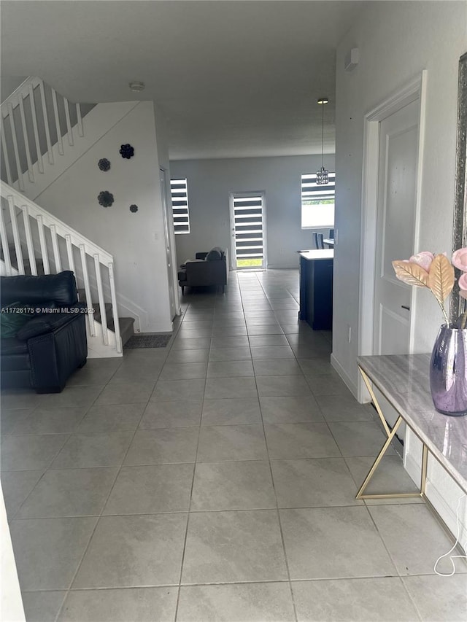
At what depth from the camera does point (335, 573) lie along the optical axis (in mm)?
1730

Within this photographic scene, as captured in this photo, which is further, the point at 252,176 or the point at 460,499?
the point at 252,176

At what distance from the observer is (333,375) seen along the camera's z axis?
12.7ft

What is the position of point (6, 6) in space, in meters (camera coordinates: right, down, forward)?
(-1.44, -1.93, 2.71)

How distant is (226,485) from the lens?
2.32 metres

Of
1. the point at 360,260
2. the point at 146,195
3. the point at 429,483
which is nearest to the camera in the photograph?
the point at 429,483

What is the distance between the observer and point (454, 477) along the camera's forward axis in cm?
123

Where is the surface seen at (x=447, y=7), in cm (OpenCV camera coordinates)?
(90, -127, 179)

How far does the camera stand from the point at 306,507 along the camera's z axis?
6.95ft

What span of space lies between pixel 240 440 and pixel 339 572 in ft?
3.76

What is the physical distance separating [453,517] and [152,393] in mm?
2397

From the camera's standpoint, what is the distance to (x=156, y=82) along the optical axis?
436 cm

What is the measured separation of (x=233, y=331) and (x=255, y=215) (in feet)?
20.3

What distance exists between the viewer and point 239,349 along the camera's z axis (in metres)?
4.70

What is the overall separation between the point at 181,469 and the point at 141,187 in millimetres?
3764

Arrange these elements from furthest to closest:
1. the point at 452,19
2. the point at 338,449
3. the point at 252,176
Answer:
the point at 252,176, the point at 338,449, the point at 452,19

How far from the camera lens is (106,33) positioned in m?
3.18

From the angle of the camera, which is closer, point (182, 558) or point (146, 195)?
point (182, 558)

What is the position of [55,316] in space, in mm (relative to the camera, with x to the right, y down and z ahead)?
(-1655, 54, 3965)

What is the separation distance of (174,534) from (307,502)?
2.21 feet

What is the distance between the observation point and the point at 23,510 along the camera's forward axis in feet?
7.16

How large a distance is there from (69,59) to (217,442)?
341 cm

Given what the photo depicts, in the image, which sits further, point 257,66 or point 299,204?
point 299,204
